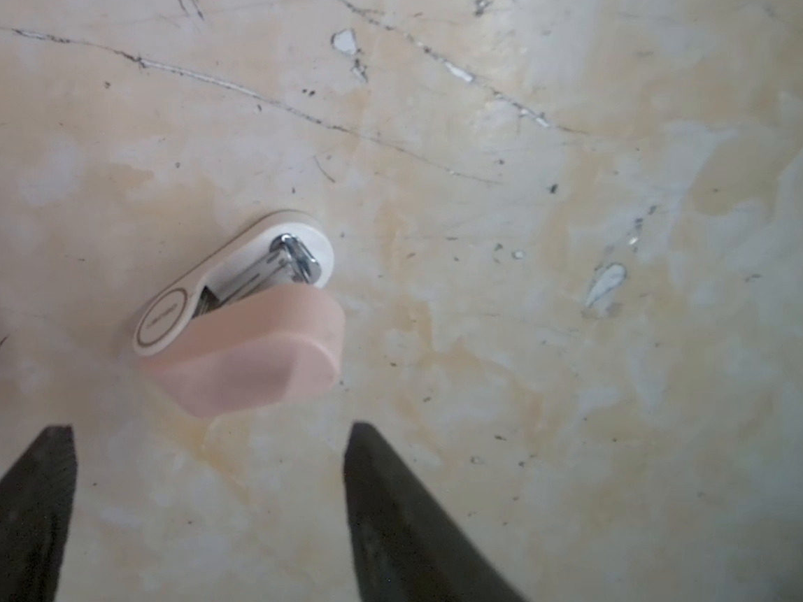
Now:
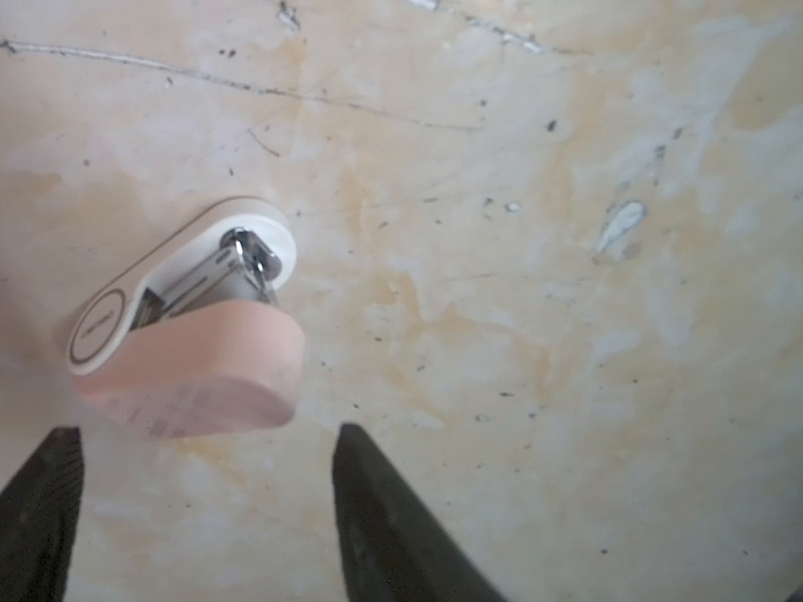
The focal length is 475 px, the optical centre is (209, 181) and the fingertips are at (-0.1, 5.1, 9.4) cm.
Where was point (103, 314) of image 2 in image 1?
[167, 307]
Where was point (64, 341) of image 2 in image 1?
[130, 328]
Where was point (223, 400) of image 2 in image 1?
[276, 368]
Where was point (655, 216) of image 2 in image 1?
[633, 280]
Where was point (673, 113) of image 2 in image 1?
[648, 192]
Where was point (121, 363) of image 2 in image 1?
[184, 343]
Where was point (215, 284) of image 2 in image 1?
[265, 279]
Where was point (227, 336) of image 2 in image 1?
[287, 307]
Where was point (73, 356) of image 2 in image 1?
[139, 341]
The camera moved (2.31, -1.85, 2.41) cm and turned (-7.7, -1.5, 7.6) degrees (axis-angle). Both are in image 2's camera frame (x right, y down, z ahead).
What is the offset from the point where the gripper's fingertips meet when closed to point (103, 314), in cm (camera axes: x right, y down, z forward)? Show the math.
In image 1: (167, 307)
Lens distortion: small
With the camera's turn undone = (167, 307) rotated by (7.7, 1.5, -7.6) degrees = (193, 244)
Shift in x = 193 - 103 = 90 px
Pixels from centre = 193 - 209 = -16 px
Depth = (focal length * move right - pixels from centre * move ahead) / shift = (475 * 2.31 - (-16) * 2.41) / 90 = (1097.25 - (-38.56)) / 90 = 1135.81 / 90 = 12.6 cm
Right of the camera ~ -2.8 cm
Down from the camera ~ 3.3 cm
Offset = (right, down, depth) - fingertips = (-2.8, 3.3, 12.6) - (-0.1, 5.1, 9.4) = (-2.7, -1.8, 3.2) cm
Is that point where the fingertips would close? no
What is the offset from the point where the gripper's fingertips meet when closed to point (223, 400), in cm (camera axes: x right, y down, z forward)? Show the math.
In image 1: (276, 368)
Lens distortion: small
With the camera's turn undone = (276, 368) rotated by (7.7, 1.5, -7.6) degrees = (305, 288)
Shift in y = 288 - 400 = -112 px
Pixels from centre = 288 - 181 = 107 px
Depth = (focal length * move down - pixels from centre * move ahead) / shift = (475 * (-1.85) - 107 * 2.41) / (-112) = (-878.75 - 257.87) / (-112) = -1136.62 / (-112) = 10.1 cm
Right of the camera ~ 0.3 cm
Down from the camera ~ 4.4 cm
Offset = (right, down, depth) - fingertips = (0.3, 4.4, 10.1) - (-0.1, 5.1, 9.4) = (0.4, -0.7, 0.7) cm
Is that point where the fingertips would close? maybe
